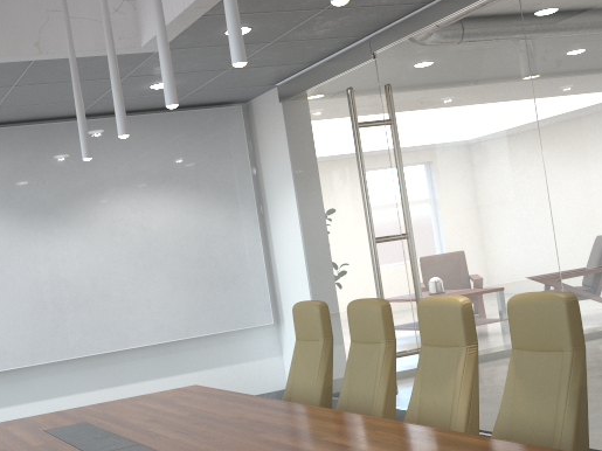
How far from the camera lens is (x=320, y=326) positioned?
6.74m

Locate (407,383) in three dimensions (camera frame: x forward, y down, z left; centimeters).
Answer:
(934, 142, -95)

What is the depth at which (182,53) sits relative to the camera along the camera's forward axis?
8.59 meters

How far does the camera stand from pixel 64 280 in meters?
10.6

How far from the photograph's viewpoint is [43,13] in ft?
25.4

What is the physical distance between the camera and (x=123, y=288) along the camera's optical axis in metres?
10.9

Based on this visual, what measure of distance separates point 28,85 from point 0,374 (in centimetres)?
325

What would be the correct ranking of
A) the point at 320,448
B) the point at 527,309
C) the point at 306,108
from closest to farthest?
the point at 320,448
the point at 527,309
the point at 306,108

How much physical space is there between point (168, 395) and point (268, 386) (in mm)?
4774

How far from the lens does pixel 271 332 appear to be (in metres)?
11.8

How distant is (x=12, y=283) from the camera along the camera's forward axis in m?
10.4

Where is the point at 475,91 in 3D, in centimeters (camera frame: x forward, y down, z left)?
(793, -100, -129)

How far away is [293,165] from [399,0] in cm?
319

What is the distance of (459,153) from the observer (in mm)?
8195

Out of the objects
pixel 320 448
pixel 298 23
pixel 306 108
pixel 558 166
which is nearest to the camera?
pixel 320 448

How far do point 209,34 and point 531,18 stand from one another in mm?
2400

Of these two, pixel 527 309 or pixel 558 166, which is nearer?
pixel 527 309

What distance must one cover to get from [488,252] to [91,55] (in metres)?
3.41

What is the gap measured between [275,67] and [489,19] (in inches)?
109

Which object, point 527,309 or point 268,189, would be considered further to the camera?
point 268,189

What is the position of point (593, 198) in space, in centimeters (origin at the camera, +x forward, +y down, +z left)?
(693, -17, -189)

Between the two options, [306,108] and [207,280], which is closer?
[306,108]

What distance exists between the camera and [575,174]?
23.1ft
